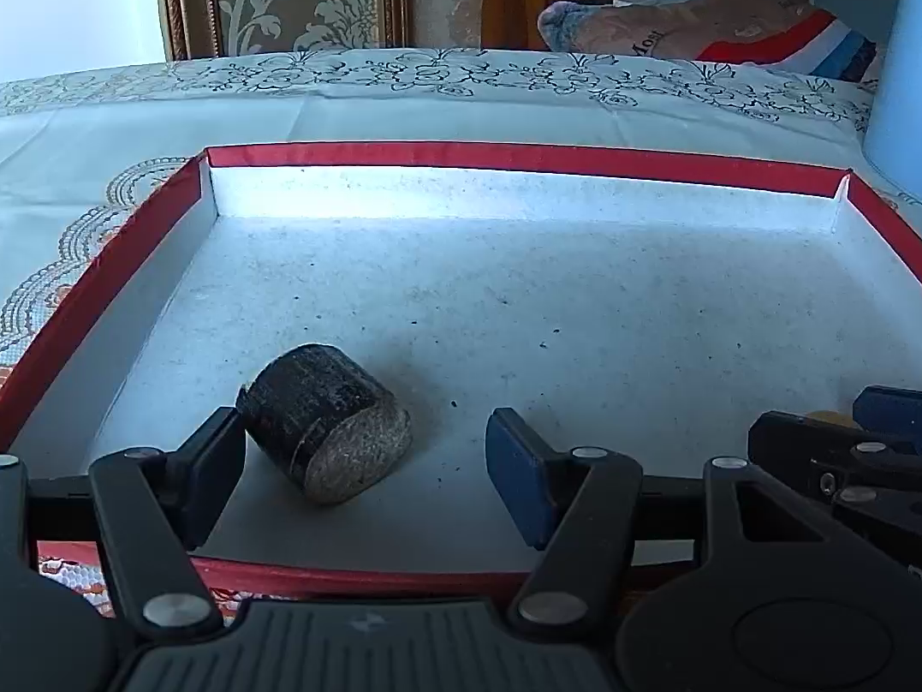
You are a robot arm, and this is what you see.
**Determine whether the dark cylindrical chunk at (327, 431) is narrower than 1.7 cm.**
no

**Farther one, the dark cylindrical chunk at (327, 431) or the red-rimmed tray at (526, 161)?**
red-rimmed tray

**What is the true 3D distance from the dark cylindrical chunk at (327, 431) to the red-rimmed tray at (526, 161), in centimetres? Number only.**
17.0

